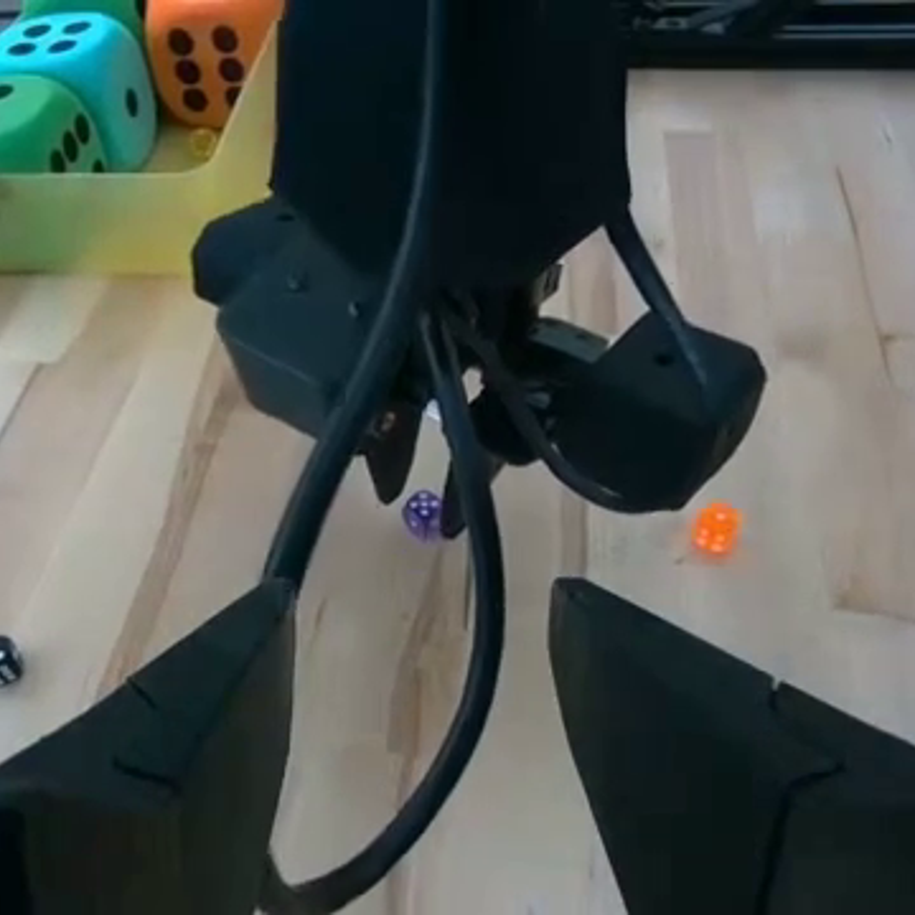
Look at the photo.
From where the fingers are now, what move reaches the yellow tray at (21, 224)? Give all three directions. Measure in cm. Reply in plain English.
19.1 centimetres to the left, 2.6 centimetres up and 36.6 centimetres forward, relative to the hand.
In the photo, does the orange small die at (715, 532) appear to the left of the hand? Return a boolean.
false
would 10 centimetres of forward travel leave the gripper short of the small purple die at (423, 509)
Return a boolean.
true
